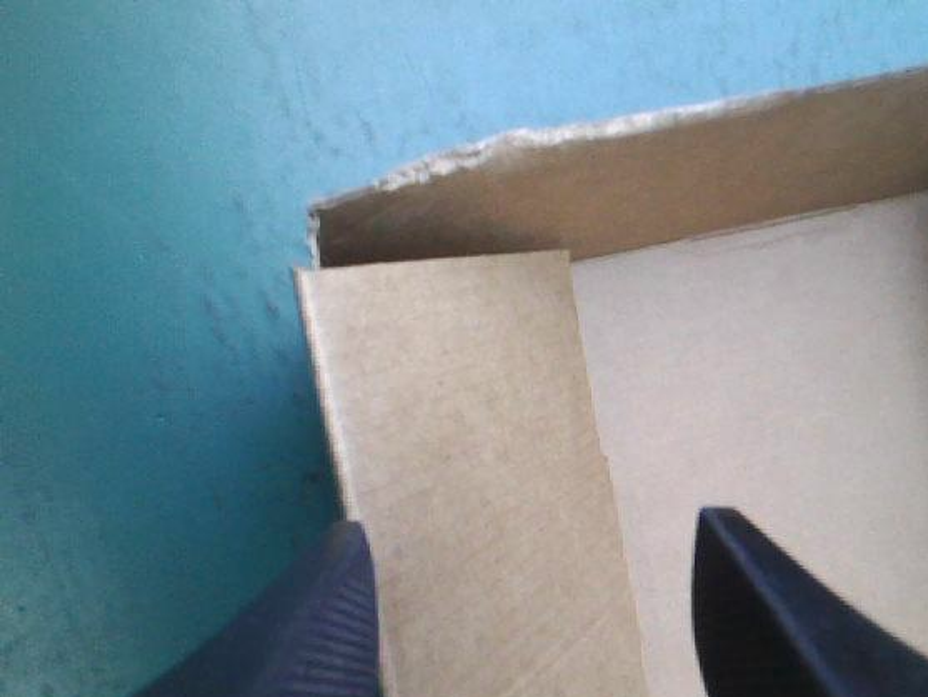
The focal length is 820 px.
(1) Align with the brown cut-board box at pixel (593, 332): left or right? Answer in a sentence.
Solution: That's right.
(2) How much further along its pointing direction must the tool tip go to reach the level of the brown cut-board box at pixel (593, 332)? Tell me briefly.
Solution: 0.145m from the fingertips.
